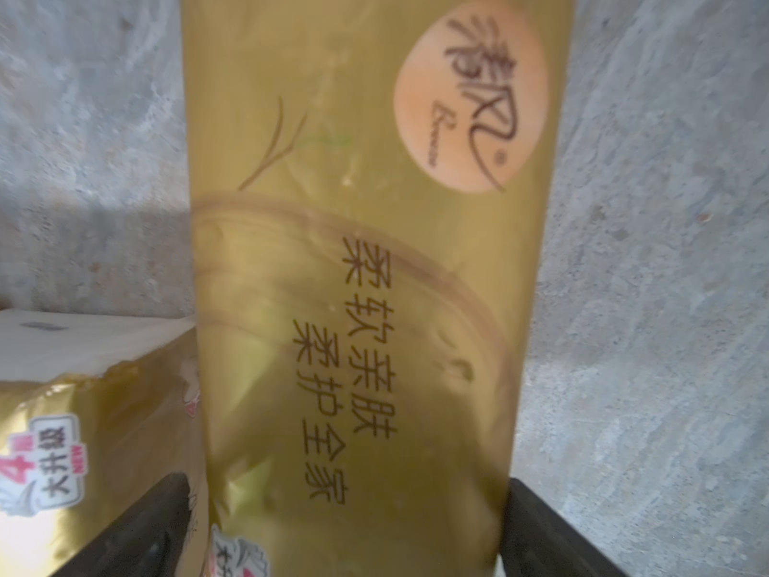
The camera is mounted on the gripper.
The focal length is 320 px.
the end gold pack near (374, 117) distance from fingertips:
3.6 inches
